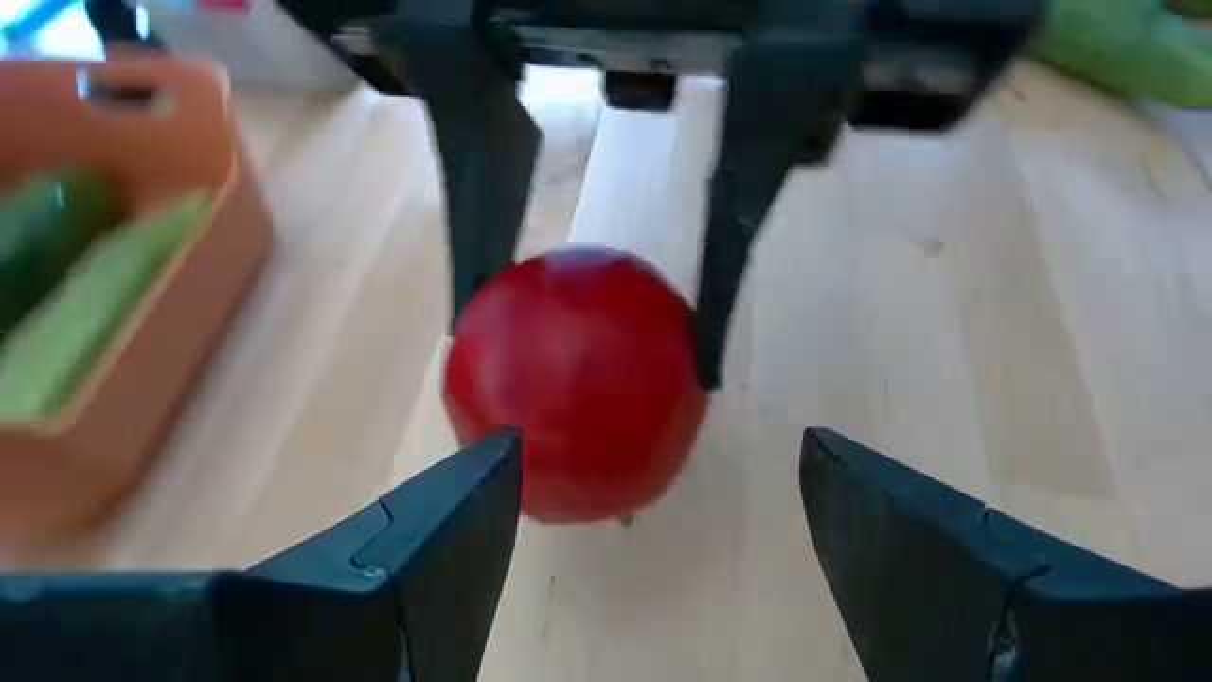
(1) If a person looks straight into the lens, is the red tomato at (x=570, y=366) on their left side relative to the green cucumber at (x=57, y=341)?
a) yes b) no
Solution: a
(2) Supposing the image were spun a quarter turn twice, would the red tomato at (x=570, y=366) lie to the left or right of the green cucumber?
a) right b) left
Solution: b
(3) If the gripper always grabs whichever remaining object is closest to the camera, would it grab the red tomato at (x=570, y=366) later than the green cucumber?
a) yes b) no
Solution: b
